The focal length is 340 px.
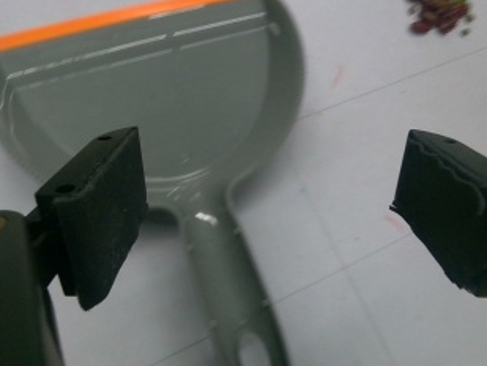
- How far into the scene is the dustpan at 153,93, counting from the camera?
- 8.4 inches.
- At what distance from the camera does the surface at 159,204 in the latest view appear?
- 7.5 inches.
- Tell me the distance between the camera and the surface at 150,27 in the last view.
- 8.9 inches.
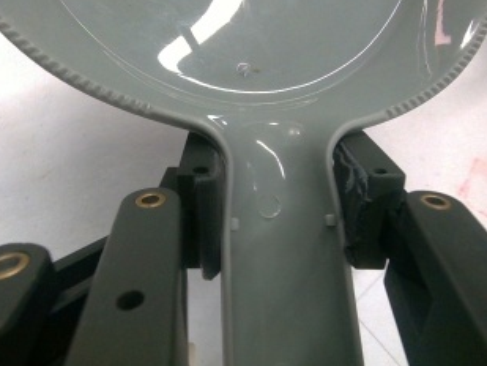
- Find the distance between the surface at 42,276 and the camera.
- 2.3 inches.
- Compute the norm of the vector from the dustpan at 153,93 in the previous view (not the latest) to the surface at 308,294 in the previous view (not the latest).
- 5.8 inches.
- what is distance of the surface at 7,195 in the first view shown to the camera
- 7.3 inches.
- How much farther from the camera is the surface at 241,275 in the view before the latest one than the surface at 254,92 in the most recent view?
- 2.8 inches.
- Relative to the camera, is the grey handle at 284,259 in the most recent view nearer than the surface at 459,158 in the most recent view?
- Yes.
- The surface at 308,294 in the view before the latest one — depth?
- 7.2 inches.
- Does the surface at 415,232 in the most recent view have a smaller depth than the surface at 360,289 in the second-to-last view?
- Yes.
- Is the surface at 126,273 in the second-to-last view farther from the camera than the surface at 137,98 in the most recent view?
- Yes.
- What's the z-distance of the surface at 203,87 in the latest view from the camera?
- 4.3 inches.
